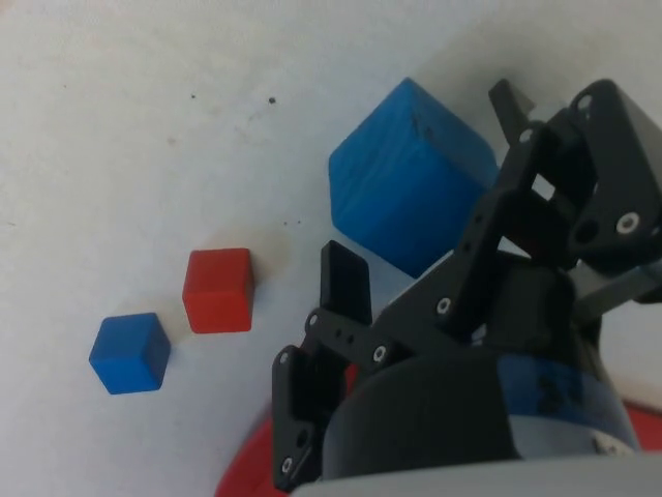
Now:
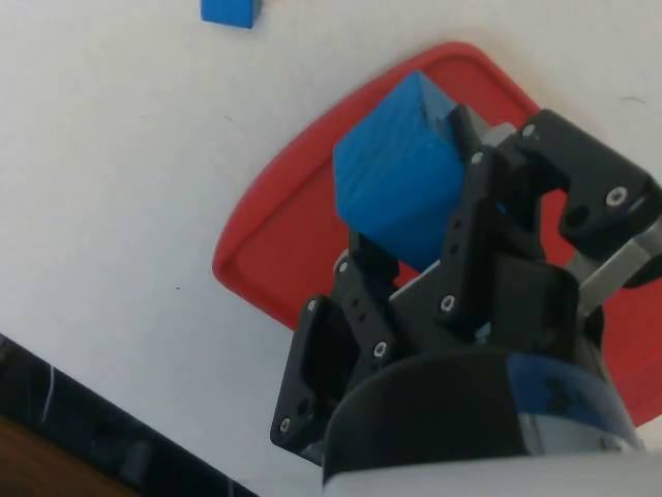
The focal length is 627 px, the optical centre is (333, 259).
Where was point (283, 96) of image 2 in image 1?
[223, 398]
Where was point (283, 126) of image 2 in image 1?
[234, 416]
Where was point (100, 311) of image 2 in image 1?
out of view
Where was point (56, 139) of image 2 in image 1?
[30, 471]
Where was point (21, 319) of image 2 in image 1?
out of view
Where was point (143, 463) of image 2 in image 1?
out of view
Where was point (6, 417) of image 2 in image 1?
out of view
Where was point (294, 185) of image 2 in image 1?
[259, 477]
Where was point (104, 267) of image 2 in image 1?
out of view
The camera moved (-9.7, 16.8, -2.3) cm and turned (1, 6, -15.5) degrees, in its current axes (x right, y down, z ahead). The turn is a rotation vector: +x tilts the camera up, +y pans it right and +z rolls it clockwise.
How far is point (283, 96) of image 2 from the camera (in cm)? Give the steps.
Same point in image 1: (223, 398)
Lens distortion: small
Corrected for the turn = (223, 398) rotated by (-1, -6, 15.5) degrees = (118, 369)
Disparity in y = 369 − 96 = 273 px
Pixels from centre = 369 − 259 = 110 px
Depth = (focal length × move down − pixels from centre × move ahead) / disparity = (627 × 16.8 − 110 × (-2.3)) / 273 = (10533.6 − (-253)) / 273 = 10786.6 / 273 = 39.5 cm
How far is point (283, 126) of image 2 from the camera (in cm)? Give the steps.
Same point in image 1: (234, 416)
Lens distortion: small
Corrected for the turn = (234, 416) rotated by (-1, -6, 15.5) degrees = (124, 390)
Disparity in y = 390 − 126 = 264 px
Pixels from centre = 390 − 259 = 131 px
Depth = (focal length × move down − pixels from centre × move ahead) / disparity = (627 × 16.8 − 131 × (-2.3)) / 264 = (10533.6 − (-301.3)) / 264 = 10834.9 / 264 = 41.0 cm
